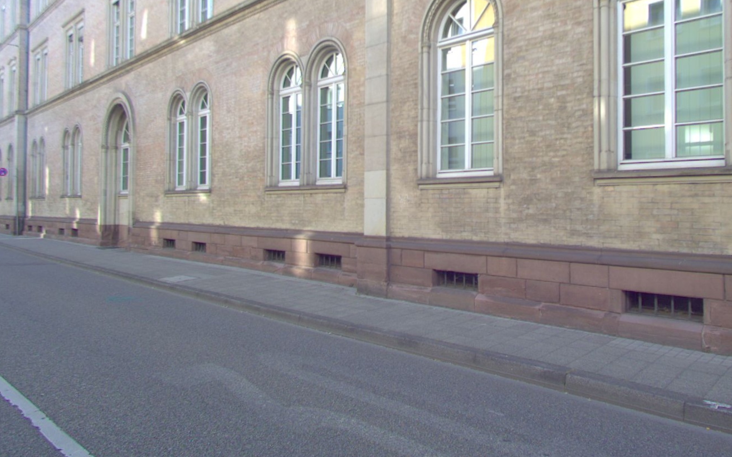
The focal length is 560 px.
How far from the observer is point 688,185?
546cm

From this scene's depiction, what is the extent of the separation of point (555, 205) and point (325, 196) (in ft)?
16.6

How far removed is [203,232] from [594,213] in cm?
1038

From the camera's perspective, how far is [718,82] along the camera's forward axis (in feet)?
18.8

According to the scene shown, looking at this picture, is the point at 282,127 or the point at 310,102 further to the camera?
the point at 282,127

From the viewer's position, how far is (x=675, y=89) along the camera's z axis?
5.71 m

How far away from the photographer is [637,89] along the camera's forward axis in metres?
6.44

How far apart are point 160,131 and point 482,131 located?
445 inches

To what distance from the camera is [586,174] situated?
20.7 ft

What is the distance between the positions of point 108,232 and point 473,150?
16.4 meters

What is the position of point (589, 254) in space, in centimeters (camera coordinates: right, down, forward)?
(259, 30, 627)

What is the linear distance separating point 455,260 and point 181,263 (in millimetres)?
9231

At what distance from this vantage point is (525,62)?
687 cm

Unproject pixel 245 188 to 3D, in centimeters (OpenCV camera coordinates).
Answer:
(-272, -90, 1292)

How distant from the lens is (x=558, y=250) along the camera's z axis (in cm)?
663

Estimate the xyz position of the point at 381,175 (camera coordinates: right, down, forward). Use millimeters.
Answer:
(263, -825, 8854)

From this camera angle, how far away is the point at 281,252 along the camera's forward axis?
11825 mm

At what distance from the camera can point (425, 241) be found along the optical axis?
828cm

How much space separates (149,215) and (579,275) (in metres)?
14.0

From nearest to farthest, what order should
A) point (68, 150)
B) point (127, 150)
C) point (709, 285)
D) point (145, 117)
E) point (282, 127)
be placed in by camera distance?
point (709, 285)
point (282, 127)
point (145, 117)
point (127, 150)
point (68, 150)

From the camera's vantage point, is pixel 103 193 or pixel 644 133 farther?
pixel 103 193

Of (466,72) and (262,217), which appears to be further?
(262,217)

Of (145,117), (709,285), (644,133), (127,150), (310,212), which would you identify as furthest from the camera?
(127,150)
